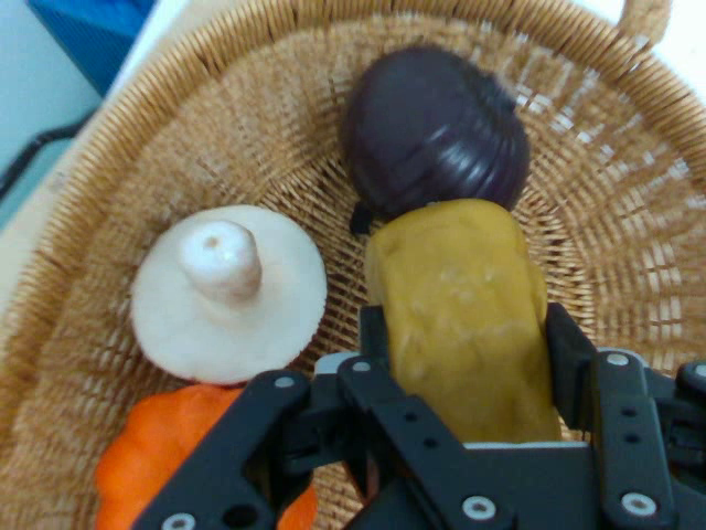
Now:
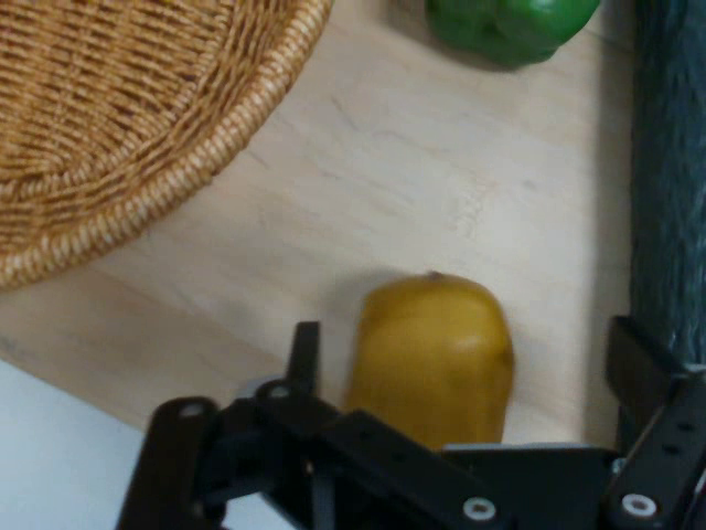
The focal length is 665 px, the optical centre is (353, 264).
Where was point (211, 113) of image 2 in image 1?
out of view
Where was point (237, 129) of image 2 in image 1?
out of view
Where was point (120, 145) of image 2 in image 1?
out of view
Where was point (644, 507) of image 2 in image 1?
on the gripper
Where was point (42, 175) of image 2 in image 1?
out of view
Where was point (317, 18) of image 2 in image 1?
out of view
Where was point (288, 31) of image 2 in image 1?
out of view
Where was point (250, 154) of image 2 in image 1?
out of view
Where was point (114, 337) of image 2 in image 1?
out of view
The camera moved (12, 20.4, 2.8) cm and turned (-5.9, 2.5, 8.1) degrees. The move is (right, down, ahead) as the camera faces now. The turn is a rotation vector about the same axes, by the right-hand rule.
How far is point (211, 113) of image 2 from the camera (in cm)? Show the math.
Match in image 1: out of view, so can't triangulate
Depth ≈ 25.3 cm
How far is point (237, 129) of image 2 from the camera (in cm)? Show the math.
Match in image 1: out of view, so can't triangulate
Depth ≈ 18.8 cm
